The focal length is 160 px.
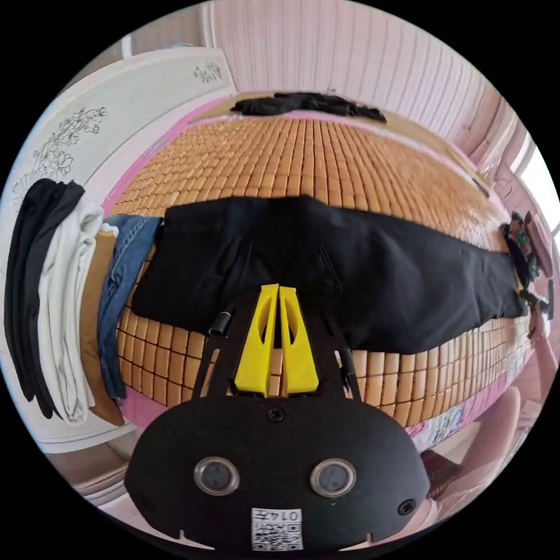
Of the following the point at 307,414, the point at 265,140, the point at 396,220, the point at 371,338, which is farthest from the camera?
the point at 265,140

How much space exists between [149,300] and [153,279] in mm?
36

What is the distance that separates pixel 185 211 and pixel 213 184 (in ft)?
0.351

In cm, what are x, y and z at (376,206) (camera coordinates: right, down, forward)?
(19.3, -16.4, 28.5)

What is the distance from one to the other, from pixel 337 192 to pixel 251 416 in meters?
0.364

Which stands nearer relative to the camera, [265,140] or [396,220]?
[396,220]

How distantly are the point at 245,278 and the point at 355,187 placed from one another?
30.7 cm

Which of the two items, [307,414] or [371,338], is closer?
[307,414]

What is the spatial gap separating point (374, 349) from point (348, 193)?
0.294m

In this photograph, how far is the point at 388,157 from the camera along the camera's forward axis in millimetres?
378

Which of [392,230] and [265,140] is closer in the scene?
[392,230]

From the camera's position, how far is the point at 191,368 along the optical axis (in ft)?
0.595

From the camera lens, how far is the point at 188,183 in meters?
0.315

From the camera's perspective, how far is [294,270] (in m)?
0.216

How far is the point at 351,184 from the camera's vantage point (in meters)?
0.308

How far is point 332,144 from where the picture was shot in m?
0.385

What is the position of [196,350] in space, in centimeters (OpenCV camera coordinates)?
(-11.5, 8.6, 19.0)

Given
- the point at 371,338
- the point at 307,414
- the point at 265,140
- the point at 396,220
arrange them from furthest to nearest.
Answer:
the point at 265,140 → the point at 396,220 → the point at 371,338 → the point at 307,414

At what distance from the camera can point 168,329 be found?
7.85 inches

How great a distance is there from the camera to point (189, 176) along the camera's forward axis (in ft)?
1.073

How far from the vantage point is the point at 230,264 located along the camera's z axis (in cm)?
22.5

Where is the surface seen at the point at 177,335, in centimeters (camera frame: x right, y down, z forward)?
(-14.9, 7.1, 19.7)

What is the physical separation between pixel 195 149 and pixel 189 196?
29.1cm
